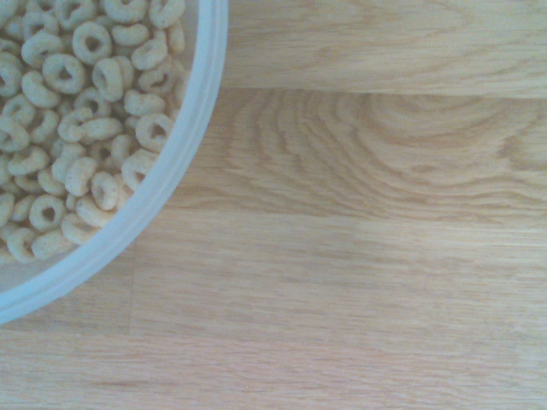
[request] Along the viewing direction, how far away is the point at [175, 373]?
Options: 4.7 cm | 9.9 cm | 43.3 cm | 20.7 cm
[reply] 20.7 cm
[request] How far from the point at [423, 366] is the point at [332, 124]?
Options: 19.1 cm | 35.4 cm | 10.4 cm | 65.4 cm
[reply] 10.4 cm
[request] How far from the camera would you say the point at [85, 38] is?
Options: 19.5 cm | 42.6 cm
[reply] 19.5 cm
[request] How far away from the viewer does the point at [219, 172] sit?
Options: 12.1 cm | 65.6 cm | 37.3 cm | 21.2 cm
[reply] 21.2 cm
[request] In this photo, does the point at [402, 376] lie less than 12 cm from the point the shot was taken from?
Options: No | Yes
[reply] No
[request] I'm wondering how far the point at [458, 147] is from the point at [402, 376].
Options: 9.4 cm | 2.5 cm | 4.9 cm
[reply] 9.4 cm
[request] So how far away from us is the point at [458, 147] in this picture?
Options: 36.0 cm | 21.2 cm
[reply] 21.2 cm
